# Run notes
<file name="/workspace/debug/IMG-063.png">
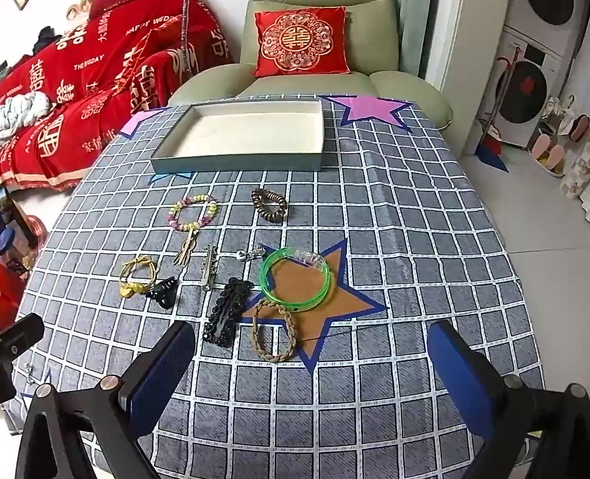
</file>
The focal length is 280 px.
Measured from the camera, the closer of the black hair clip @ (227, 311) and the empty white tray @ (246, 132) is the black hair clip.
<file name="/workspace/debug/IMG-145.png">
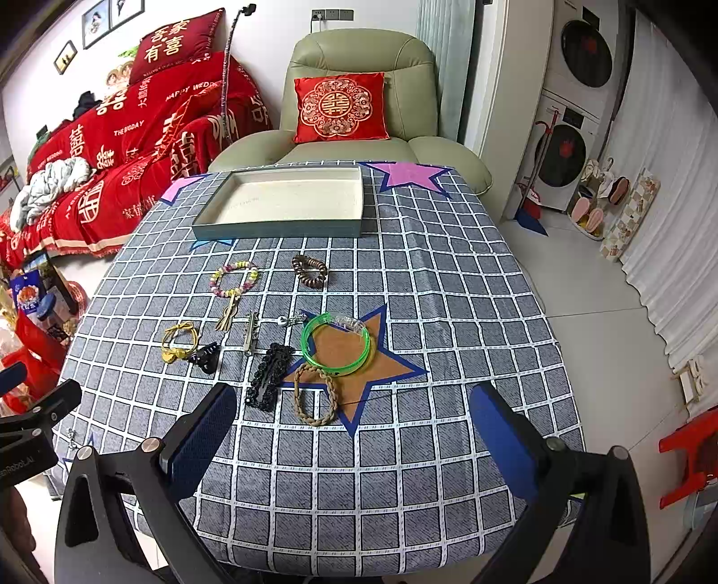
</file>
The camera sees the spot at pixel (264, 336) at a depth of 0.31 meters.
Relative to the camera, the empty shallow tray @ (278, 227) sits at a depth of 0.41 meters.
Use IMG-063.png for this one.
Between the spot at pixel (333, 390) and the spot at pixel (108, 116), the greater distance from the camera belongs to the spot at pixel (108, 116).
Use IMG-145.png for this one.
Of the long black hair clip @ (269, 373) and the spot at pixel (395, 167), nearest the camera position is the long black hair clip @ (269, 373).
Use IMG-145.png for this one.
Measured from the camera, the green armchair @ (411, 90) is 0.99 meters away.
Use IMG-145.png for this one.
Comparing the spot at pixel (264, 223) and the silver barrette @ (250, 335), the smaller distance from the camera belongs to the silver barrette @ (250, 335).
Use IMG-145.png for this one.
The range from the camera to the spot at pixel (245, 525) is 0.18 meters.
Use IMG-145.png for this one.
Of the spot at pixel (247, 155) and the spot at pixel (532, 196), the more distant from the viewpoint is the spot at pixel (532, 196).
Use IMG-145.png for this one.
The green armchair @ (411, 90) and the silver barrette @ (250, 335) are 1.32 meters apart.
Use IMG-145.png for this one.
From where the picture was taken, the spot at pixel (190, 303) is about 0.34 meters away.
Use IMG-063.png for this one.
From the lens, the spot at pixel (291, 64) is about 0.98 meters away.
